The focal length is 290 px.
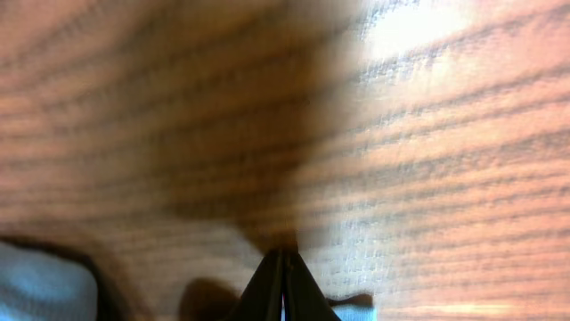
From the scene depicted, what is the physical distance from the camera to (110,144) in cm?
8.5

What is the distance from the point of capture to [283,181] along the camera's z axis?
87 mm

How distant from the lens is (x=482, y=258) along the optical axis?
9.4 cm

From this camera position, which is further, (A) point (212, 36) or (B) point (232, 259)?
(B) point (232, 259)

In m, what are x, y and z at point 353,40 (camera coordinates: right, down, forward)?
(0.017, -0.031, 0.073)

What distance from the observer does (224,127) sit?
82mm

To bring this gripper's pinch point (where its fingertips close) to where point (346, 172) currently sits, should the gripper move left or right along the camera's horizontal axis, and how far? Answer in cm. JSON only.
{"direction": "right", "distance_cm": 1.9}

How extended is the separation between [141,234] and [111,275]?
2.3 cm

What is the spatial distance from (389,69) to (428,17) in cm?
1.5

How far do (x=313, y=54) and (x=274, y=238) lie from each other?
57 mm

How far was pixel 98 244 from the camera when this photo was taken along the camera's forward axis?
98mm

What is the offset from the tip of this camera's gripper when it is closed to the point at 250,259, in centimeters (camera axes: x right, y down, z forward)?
(-1.1, 0.0, 0.2)

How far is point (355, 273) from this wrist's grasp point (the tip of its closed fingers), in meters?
0.025

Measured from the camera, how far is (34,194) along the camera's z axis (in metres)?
0.092

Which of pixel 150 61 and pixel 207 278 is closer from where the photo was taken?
pixel 150 61

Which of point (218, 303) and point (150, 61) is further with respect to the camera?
point (218, 303)

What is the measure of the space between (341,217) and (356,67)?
0.147 ft

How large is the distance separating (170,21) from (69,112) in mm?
41

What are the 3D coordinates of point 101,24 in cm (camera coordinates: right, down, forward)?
(-4.8, -3.5, 7.4)

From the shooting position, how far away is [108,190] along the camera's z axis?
0.091 meters

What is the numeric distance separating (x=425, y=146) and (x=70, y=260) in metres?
0.122

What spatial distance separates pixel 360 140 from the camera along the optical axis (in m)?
0.082

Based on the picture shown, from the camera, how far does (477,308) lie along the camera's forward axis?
0.101m

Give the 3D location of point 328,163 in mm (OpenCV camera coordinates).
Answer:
(12, 1, 85)

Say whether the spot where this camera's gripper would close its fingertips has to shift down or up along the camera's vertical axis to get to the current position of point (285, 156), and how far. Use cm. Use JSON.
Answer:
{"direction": "up", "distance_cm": 3.5}
